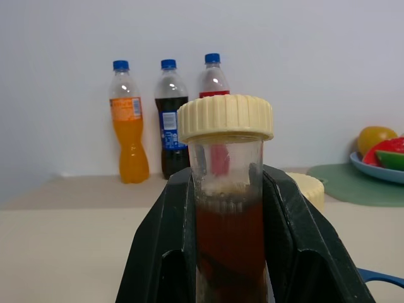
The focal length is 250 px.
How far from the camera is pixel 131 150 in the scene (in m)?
0.523

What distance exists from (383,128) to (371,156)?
0.087 metres

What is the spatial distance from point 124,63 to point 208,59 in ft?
0.542

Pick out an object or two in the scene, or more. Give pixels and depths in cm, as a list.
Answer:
- brown tube (227, 208): 7.6 cm

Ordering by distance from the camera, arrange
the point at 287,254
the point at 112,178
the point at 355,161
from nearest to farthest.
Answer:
the point at 287,254 → the point at 355,161 → the point at 112,178

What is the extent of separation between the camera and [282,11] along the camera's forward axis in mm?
482

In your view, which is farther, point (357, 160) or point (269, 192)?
point (357, 160)

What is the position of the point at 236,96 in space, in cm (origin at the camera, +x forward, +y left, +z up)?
(7.3, -1.0, 1.6)

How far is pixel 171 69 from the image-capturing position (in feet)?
1.625

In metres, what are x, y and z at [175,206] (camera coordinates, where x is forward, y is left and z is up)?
(0.070, 0.008, -0.015)

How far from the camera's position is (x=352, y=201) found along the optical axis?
0.373m

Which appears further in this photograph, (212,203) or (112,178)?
(112,178)

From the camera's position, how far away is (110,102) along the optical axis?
1.642 feet

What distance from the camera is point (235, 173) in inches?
2.99

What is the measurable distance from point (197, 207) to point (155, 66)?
1.603 ft

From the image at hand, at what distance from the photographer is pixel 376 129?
48.9cm

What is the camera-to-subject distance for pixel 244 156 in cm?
7.7

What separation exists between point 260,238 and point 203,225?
0.060 feet
